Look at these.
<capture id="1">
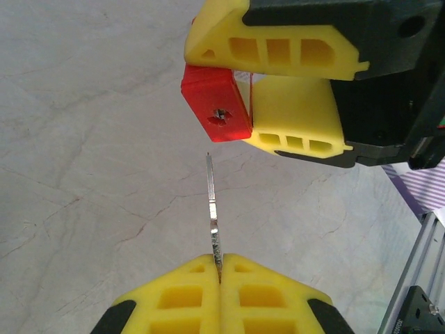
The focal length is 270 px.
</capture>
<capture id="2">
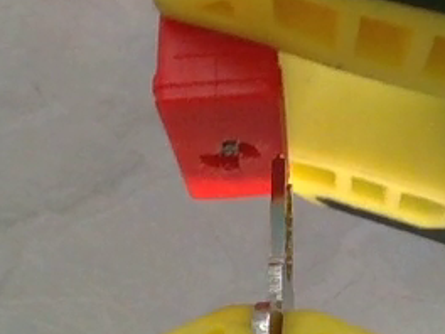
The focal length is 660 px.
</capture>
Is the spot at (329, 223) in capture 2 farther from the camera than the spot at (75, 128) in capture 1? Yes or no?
yes
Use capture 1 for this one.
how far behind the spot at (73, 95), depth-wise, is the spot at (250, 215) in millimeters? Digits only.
47
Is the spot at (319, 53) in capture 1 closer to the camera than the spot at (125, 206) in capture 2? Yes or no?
yes
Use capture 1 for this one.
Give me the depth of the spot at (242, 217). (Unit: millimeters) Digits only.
281
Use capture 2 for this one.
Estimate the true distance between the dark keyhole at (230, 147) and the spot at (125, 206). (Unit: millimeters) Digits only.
335
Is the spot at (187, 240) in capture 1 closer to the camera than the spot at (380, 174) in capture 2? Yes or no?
no
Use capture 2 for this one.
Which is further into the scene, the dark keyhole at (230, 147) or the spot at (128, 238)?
spot at (128, 238)
